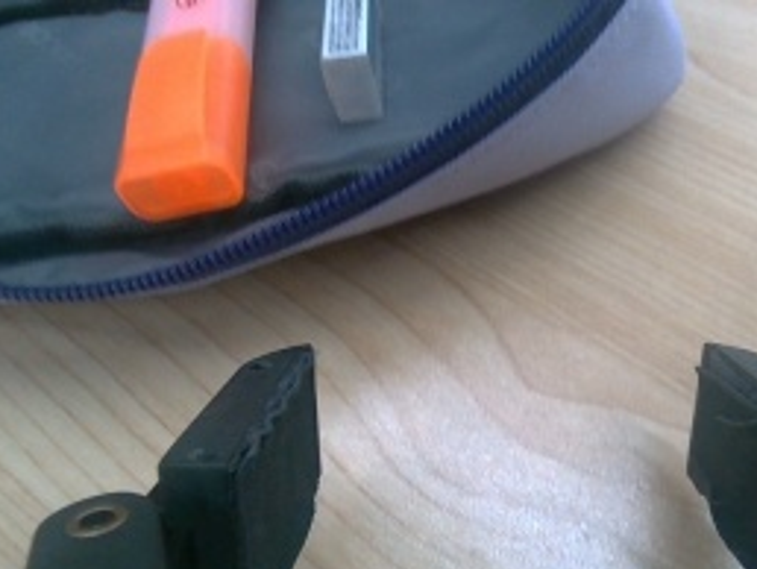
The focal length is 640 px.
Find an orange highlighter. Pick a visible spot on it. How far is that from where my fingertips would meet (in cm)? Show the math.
Where the fingertips would meet: at (501, 388), depth ≈ 11.2 cm
Orange highlighter: at (186, 130), depth ≈ 12.3 cm
Ahead = object depth - fingertip depth = 12.3 - 11.2 = 1.1 cm
Right of the fingertips ≈ -6.0 cm
Down from the fingertips ≈ -4.9 cm
Distance = √(ahead² + right² + down²) = √(1.1² + (-6.0)² + (-4.9)²) = 7.8 cm
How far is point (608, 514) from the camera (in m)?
0.111
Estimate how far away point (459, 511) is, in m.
0.112
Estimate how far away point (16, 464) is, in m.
0.121
